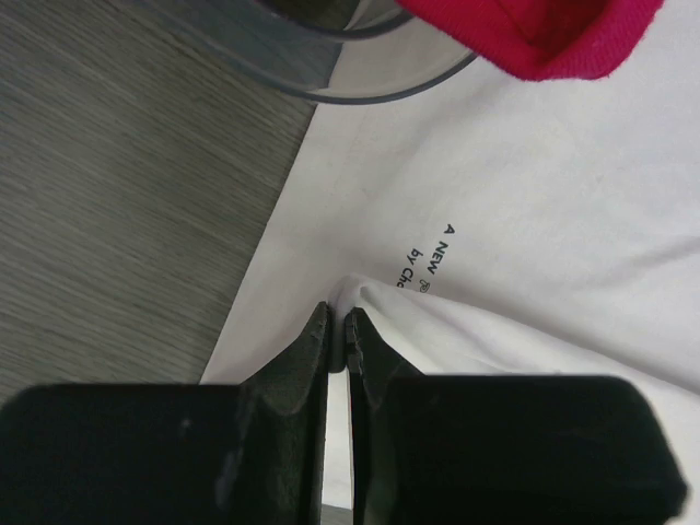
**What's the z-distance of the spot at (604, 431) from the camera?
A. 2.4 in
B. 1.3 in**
B

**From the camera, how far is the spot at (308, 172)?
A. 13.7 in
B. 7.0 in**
B

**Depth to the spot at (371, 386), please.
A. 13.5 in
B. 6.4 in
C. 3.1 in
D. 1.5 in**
C

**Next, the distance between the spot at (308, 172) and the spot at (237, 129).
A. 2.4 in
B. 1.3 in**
B

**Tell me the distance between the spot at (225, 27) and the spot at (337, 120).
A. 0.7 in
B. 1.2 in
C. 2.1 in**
C

